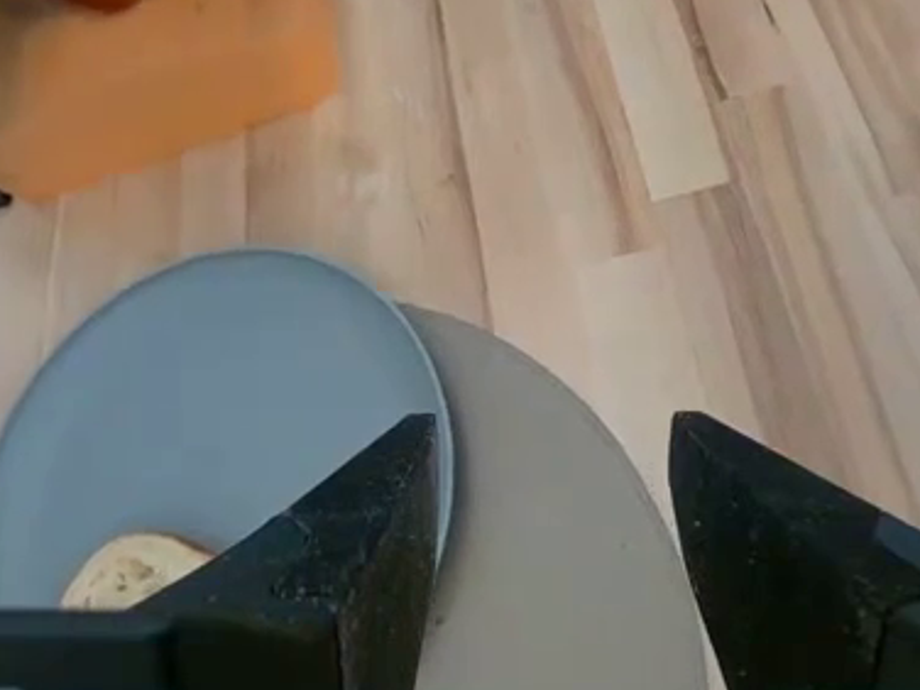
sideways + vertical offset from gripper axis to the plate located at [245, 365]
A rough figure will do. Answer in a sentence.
Move the gripper 0.14 meters left and 0.13 meters down.
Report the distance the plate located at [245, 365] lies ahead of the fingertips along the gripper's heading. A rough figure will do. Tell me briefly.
Approx. 0.30 meters.
